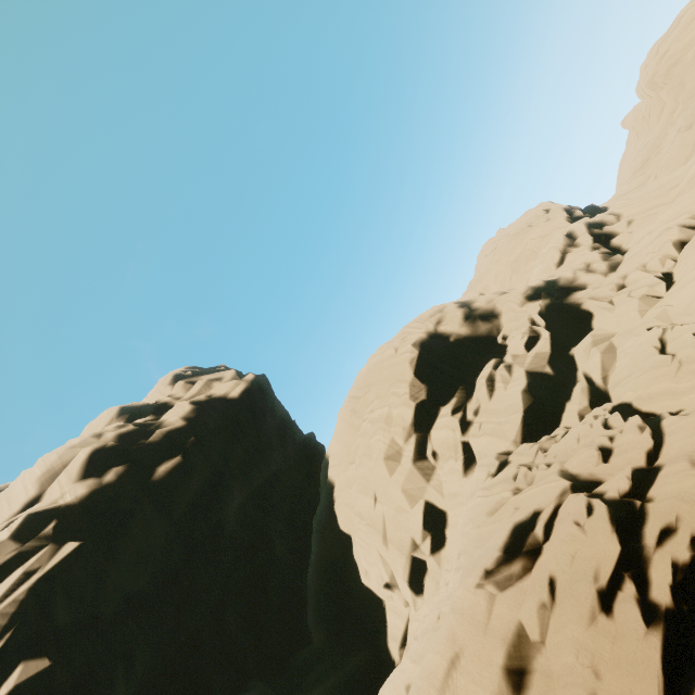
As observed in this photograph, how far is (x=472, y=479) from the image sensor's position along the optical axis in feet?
42.4

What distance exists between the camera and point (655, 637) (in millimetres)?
5809

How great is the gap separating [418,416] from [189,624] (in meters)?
16.2

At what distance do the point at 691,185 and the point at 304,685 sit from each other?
40.0m

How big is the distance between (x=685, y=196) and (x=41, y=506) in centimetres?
4585

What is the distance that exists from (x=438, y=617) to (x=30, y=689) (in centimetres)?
1667

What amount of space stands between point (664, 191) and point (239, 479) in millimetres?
40176

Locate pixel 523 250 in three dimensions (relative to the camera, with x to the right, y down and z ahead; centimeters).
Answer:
(1858, -1023, 3659)

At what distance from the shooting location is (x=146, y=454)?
25.4m

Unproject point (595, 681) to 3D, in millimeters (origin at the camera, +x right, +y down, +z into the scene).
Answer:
(4368, 5878, 6117)

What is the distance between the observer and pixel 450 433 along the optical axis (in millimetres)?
15336

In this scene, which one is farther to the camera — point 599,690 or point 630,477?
point 630,477

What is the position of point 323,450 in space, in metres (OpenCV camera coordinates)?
(-2.40, 10.09, 34.16)

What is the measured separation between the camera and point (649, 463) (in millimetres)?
8797

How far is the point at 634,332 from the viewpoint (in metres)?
15.9

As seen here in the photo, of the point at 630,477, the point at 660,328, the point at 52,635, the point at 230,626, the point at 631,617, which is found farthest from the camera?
the point at 230,626

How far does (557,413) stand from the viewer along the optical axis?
14211 mm

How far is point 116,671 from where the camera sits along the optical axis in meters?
15.3

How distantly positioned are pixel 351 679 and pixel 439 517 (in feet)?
24.8

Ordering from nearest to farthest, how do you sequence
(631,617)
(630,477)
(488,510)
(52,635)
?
1. (631,617)
2. (630,477)
3. (488,510)
4. (52,635)

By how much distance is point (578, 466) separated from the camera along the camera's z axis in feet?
32.6

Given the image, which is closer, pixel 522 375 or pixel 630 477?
pixel 630 477

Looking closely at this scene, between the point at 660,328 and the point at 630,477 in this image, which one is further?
the point at 660,328
